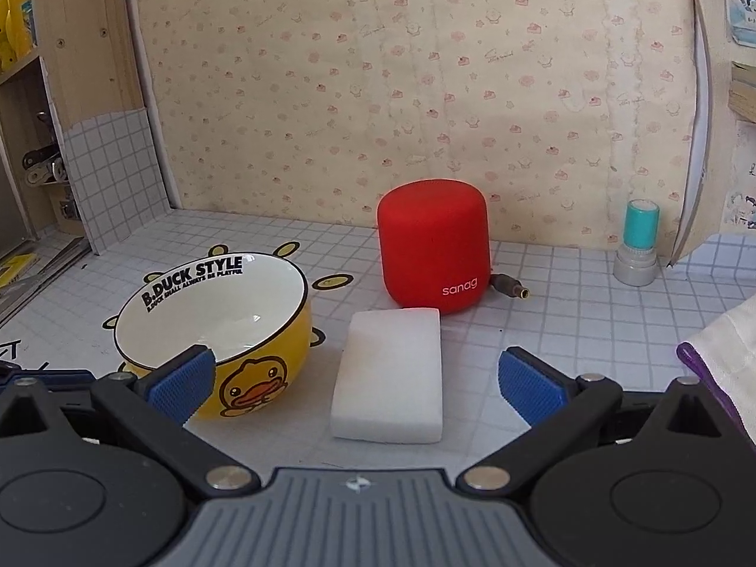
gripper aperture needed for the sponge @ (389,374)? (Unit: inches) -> 2.3 inches or so.
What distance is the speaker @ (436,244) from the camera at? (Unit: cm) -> The depth is 27.7 centimetres.
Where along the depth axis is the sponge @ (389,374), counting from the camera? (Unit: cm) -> It's roughly 23.5 centimetres from the lens.
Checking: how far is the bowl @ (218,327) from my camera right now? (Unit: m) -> Around 0.275 metres.
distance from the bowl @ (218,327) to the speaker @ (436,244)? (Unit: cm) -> I get 15.1 centimetres.
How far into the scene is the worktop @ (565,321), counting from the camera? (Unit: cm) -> Estimated at 28.0 centimetres.
